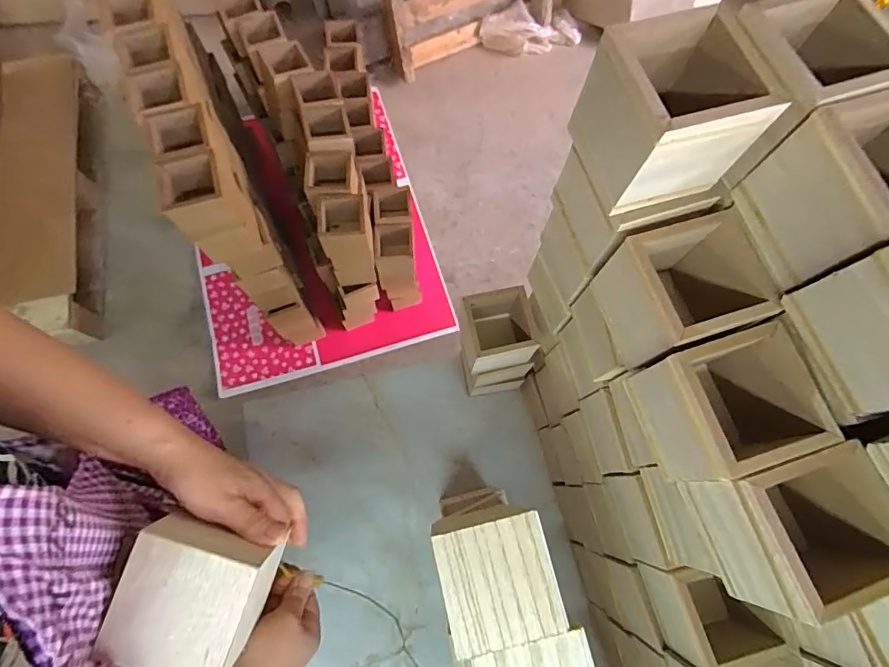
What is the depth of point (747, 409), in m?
0.316
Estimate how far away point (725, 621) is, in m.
0.470
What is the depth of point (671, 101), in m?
0.292
